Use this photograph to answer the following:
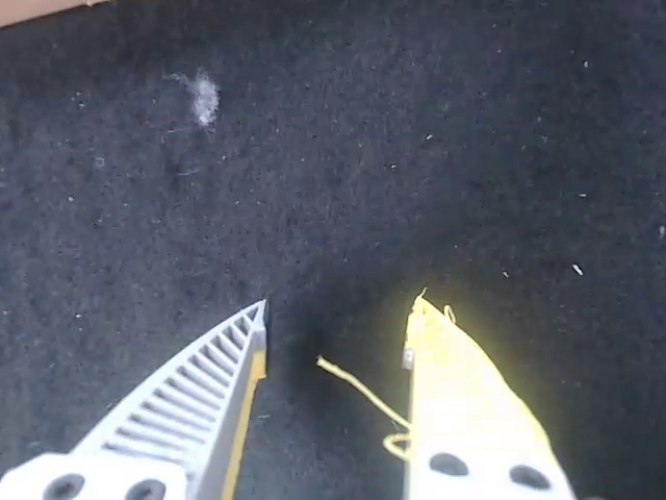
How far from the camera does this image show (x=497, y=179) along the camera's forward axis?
5.24 inches

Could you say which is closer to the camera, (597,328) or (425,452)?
(425,452)

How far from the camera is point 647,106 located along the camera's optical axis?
13.2 centimetres

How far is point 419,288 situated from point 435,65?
0.06m

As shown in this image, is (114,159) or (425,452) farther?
(114,159)

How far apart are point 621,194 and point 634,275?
0.88 inches

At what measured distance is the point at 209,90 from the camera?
5.54 inches

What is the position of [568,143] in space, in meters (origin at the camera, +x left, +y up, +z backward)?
(-0.069, 0.028, -0.132)

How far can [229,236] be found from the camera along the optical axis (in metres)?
0.14

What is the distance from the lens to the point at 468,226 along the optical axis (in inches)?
5.22

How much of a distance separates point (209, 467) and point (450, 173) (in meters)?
0.10

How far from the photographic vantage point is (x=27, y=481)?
0.07 m

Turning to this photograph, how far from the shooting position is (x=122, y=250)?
0.456ft

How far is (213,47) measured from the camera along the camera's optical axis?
14.2 cm

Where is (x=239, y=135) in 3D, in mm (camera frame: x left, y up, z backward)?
(24, 31, -139)

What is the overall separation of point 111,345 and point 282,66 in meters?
0.10

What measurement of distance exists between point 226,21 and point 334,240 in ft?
0.24

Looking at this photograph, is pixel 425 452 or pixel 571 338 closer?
pixel 425 452

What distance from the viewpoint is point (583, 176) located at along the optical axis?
132mm

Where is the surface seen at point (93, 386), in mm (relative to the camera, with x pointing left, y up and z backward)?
(65, -41, -137)

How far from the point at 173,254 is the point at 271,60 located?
64mm
